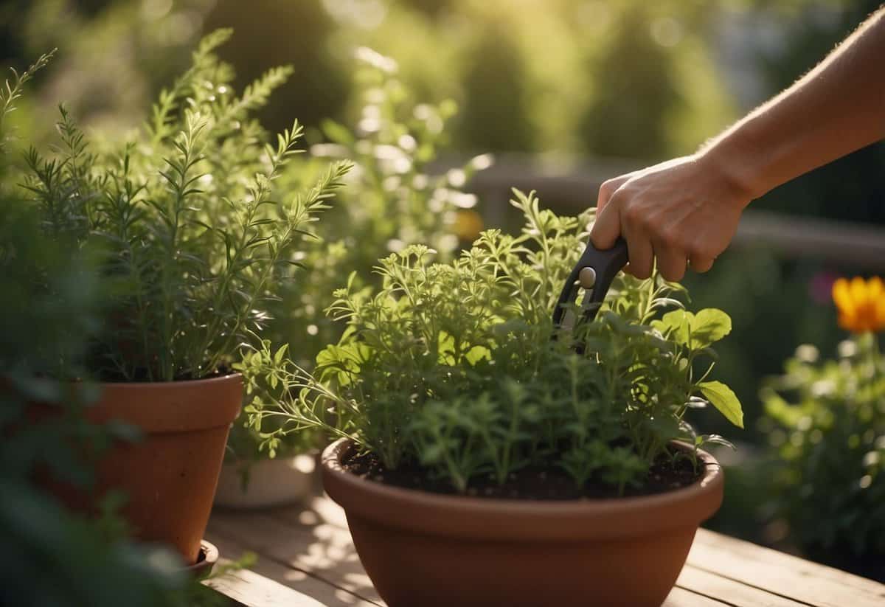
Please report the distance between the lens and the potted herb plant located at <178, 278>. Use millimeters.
About 1015 mm from the camera.
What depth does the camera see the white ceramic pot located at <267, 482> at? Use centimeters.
The white ceramic pot located at <267, 482> sits about 138.5 cm away.
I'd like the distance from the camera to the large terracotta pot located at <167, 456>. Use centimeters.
100.1 cm or so.
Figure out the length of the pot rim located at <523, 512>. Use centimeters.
Maybe 26.8 cm.
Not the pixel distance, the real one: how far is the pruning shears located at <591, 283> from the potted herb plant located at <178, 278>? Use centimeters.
Approximately 32.3 cm.
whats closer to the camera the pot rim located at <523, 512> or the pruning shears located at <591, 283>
Pretty sure it's the pot rim.
